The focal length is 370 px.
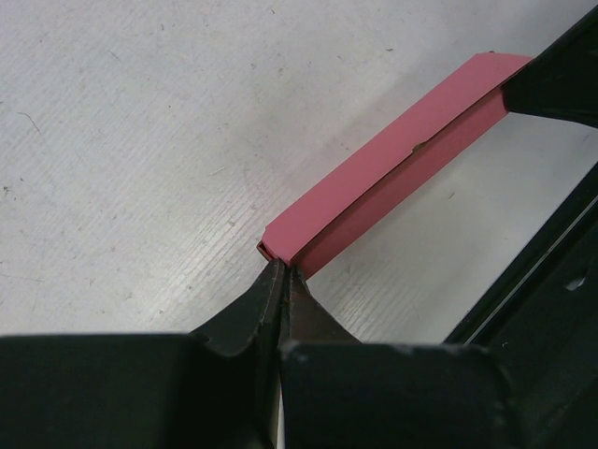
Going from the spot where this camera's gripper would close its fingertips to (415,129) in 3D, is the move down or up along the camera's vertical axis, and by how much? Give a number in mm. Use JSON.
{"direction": "up", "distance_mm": 58}

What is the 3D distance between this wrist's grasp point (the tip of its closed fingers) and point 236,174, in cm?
10.1

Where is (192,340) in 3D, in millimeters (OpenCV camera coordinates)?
(-10, 11, 36)

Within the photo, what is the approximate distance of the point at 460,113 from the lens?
0.145m

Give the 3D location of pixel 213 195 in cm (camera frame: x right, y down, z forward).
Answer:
(-5.2, -2.0, 23.0)

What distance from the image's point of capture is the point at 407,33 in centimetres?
23.2

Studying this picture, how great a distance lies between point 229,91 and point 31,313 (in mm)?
187

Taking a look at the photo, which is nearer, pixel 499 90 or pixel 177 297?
pixel 499 90

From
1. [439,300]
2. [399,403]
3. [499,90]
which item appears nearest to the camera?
[399,403]

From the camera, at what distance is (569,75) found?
5.27 inches

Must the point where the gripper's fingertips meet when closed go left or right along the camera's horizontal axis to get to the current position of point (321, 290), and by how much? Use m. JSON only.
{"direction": "right", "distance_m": 0.020}

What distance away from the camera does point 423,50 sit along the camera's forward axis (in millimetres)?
232

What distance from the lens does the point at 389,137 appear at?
0.156 meters

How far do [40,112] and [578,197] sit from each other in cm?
34.7

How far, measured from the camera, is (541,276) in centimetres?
22.9

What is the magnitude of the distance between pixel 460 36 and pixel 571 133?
9.4cm

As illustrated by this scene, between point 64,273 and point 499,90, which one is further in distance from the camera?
point 64,273

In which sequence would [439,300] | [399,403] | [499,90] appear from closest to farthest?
[399,403], [499,90], [439,300]

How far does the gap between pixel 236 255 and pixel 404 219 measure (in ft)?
0.349

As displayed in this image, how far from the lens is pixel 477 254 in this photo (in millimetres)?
228

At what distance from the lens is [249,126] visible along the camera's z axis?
0.231 metres

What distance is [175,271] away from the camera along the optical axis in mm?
228

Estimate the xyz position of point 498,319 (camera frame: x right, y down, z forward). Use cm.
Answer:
(12.6, 5.7, 22.8)

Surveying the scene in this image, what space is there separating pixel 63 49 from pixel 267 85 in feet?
0.439

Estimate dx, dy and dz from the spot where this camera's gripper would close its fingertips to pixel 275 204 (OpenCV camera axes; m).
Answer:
(-0.009, -0.032, 0.080)

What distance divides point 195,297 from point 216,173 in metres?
0.078
